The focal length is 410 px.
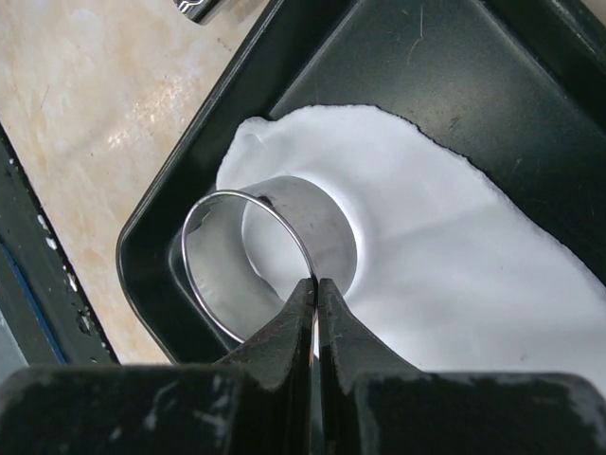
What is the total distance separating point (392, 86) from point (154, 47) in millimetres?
127

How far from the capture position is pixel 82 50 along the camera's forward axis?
0.776 ft

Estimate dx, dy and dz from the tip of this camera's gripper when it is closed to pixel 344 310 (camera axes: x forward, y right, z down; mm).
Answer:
(-40, 5, 1)

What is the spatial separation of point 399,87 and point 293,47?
0.146ft

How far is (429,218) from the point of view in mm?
160

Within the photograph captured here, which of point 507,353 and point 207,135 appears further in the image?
point 207,135

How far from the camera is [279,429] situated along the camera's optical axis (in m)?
0.052

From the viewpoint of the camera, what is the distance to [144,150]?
234 mm

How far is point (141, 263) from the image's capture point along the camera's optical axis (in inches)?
9.40

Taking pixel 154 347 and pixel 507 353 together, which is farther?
pixel 154 347

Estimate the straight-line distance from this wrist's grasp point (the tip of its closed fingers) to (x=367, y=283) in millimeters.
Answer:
41

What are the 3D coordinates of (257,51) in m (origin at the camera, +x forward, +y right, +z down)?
(0.156, -0.017, -0.066)

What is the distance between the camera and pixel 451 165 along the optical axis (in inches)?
5.93

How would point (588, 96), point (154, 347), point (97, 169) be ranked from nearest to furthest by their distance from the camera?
point (588, 96), point (97, 169), point (154, 347)

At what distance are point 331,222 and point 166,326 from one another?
0.129 metres

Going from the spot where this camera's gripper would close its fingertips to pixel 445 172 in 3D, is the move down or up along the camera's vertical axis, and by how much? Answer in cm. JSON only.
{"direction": "up", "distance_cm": 4.3}

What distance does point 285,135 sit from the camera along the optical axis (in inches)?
7.23

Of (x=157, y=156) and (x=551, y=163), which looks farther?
(x=157, y=156)

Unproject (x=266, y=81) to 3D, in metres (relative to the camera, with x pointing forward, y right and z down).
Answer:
(0.170, -0.015, -0.060)

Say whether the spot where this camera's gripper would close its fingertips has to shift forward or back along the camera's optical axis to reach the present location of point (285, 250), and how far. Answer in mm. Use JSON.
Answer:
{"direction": "forward", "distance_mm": 47}

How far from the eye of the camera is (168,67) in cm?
20.9

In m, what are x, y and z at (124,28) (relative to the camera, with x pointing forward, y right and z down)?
(0.216, -0.092, -0.102)

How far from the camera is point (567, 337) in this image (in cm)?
13.9

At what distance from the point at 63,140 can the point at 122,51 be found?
8.3cm

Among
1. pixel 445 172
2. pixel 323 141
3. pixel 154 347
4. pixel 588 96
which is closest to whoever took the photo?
pixel 588 96

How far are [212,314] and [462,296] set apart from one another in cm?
10.7
